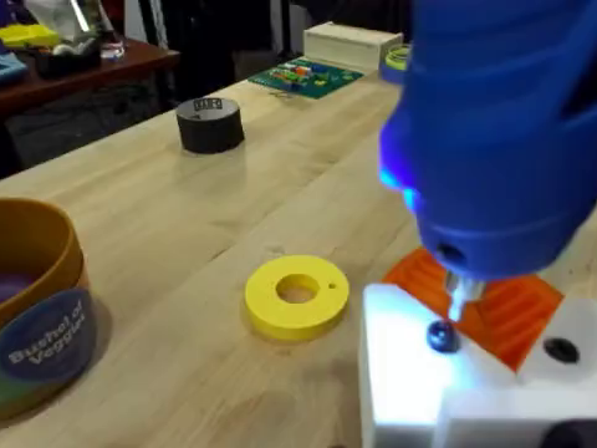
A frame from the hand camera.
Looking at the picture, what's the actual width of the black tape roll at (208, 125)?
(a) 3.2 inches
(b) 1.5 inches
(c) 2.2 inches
(a) 3.2 inches
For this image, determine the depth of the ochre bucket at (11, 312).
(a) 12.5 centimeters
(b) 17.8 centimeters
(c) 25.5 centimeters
(c) 25.5 centimeters
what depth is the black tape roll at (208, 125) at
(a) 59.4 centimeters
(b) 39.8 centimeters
(a) 59.4 centimeters
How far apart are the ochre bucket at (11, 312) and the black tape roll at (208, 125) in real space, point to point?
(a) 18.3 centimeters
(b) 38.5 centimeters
(b) 38.5 centimeters
